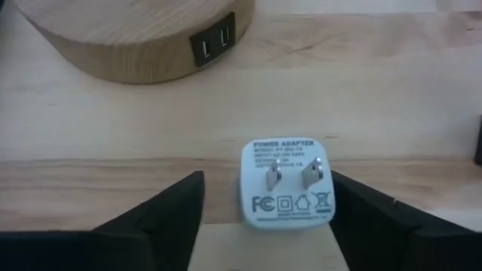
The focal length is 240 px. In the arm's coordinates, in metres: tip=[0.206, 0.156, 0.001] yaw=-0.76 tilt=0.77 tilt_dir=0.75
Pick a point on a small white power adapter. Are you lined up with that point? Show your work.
Small white power adapter: pixel (287, 181)
Going straight down, the gripper lands at: (265, 180)
Offset right in the picture ≈ 0.005 m
Offset up in the picture ≈ -0.006 m
Picture right, in the arm's axes = (cos(yaw), sin(yaw)) = (cos(-0.76), sin(-0.76)) = (0.725, -0.689)
Picture up, in the arm's axes = (-sin(yaw), cos(yaw)) = (0.689, 0.725)
Move = offset right × picture right + offset up × picture up = 0.005 × (0.725, -0.689) + (-0.006) × (0.689, 0.725) = (-0.001, -0.008) m
Goal = tip + move = (0.206, 0.156) + (-0.001, -0.008) = (0.205, 0.148) m
Length of the move = √((-0.001)² + (-0.008)²) = 0.008 m
Lined up (within 0.02 m)? 0.008 < 0.02, so yes
